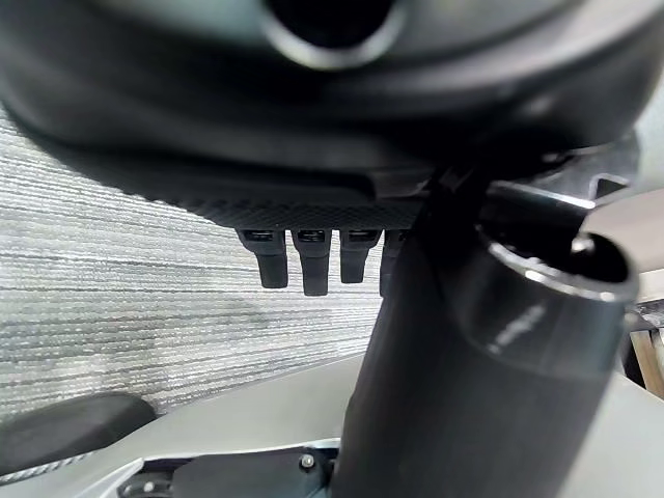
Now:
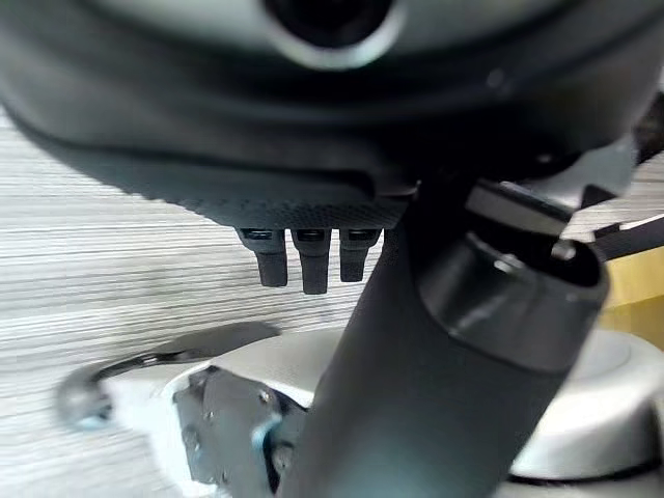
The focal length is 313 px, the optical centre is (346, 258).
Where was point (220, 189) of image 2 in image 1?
on the gripper
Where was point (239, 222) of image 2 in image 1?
on the gripper
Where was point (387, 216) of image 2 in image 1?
on the gripper
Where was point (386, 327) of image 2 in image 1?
on the gripper
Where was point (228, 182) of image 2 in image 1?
on the gripper
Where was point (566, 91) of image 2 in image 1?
on the gripper
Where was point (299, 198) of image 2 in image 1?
on the gripper
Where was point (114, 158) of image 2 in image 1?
on the gripper
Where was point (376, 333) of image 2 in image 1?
on the gripper
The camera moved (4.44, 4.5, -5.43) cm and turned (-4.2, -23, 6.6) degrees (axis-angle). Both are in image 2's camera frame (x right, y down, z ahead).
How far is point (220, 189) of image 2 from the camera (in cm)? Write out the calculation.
Match in image 1: it moves with the camera, so can't triangulate
Estimated depth ≈ 6.6 cm
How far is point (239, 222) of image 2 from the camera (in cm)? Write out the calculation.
Match in image 1: it moves with the camera, so can't triangulate
Estimated depth ≈ 9.2 cm
